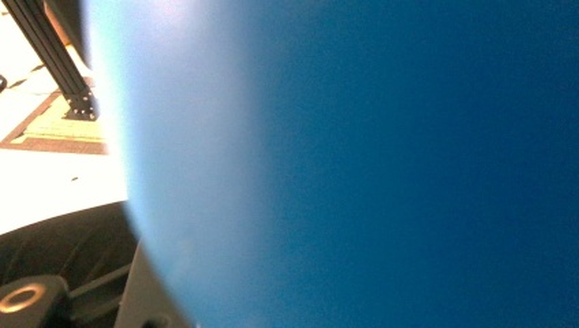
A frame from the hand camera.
**Question:** Range to the spot at pixel [52, 75]?
**Answer:** 1.45 meters

**Question:** Does the spot at pixel [43, 23] or the spot at pixel [37, 79] sit farther from the camera?
**Answer:** The spot at pixel [37, 79]

**Question:** Depth estimate for the spot at pixel [45, 23], please.
**Answer:** 1.32 meters

